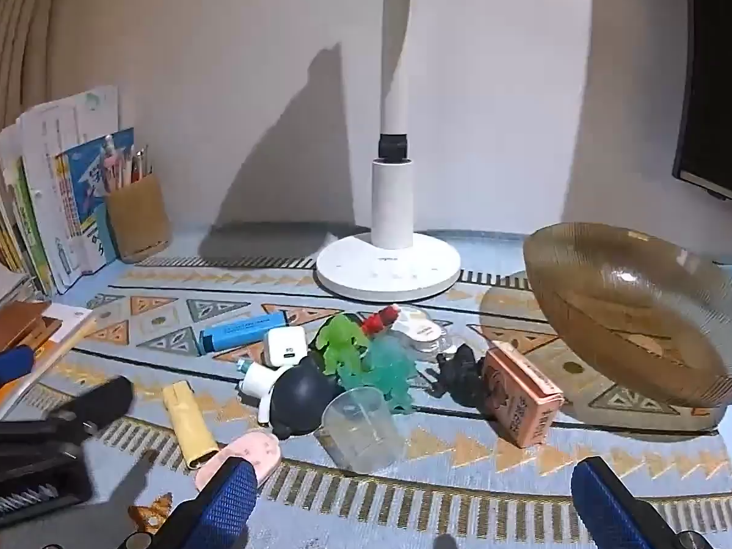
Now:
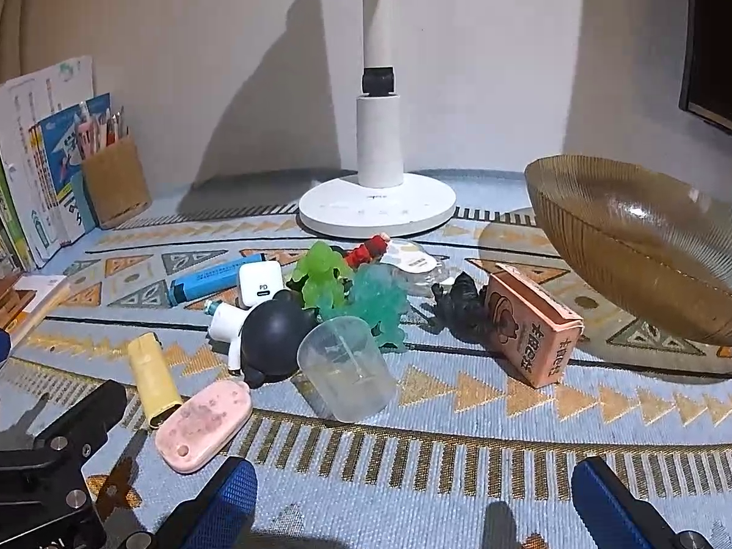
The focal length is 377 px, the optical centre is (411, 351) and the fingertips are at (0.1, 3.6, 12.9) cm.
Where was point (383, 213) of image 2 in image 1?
[395, 277]
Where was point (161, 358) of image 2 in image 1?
[195, 405]
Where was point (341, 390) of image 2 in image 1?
[358, 446]
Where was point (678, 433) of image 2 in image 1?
[646, 486]
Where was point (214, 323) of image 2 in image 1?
[246, 381]
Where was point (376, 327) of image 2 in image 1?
[388, 393]
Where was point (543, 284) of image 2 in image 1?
[534, 352]
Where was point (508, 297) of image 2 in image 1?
[500, 371]
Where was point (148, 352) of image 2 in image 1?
[183, 399]
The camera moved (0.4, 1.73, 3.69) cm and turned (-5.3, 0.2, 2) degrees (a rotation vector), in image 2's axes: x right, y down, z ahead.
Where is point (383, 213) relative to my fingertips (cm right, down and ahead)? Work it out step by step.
Same point in image 1: (395, 277)
Lens distortion: too large to triangulate
Depth by eye ≈ 31.6 cm
Right of the camera ≈ -2.4 cm
Down from the camera ≈ -12.2 cm
From the fingertips = (right, down, depth) - fingertips = (-2.4, -12.2, 31.6) - (0.1, 3.6, 12.9) = (-2.5, -15.8, 18.7) cm
Would closing now pinch that exact spot? no
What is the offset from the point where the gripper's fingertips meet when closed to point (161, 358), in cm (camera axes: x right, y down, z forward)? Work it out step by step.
Same point in image 1: (195, 405)
Lens distortion: too large to triangulate
Depth by eye ≈ 19.3 cm
Right of the camera ≈ -15.2 cm
Down from the camera ≈ 0.4 cm
From the fingertips = (right, down, depth) - fingertips = (-15.2, 0.4, 19.3) - (0.1, 3.6, 12.9) = (-15.3, -3.2, 6.4) cm
Would closing now pinch that exact spot? no
